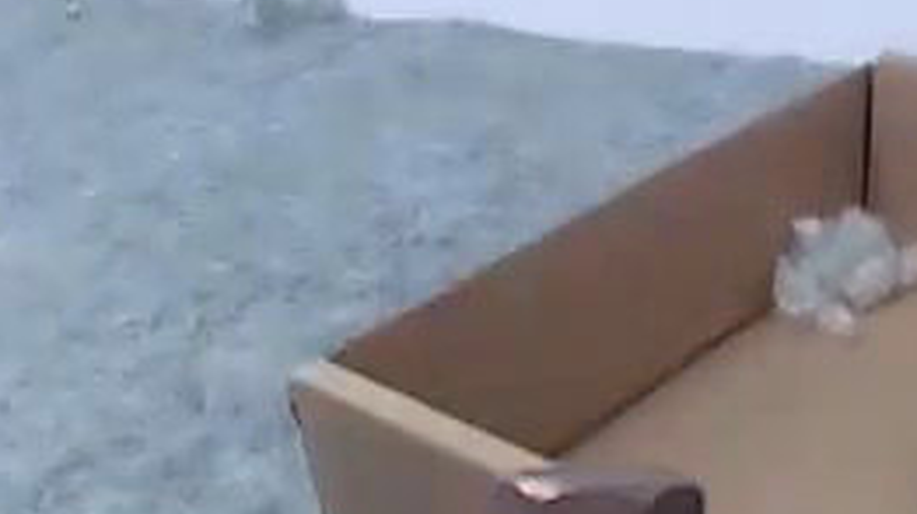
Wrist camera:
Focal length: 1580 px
The 3D distance between the small whitish scrap near (x=848, y=260) and the cardboard box near (x=589, y=312) comes to 5.8 cm.
The width across the small whitish scrap near (x=848, y=260) works out to 2.1 cm.
From where the picture was taken, the cardboard box near (x=589, y=312) is about 25.7 cm away.
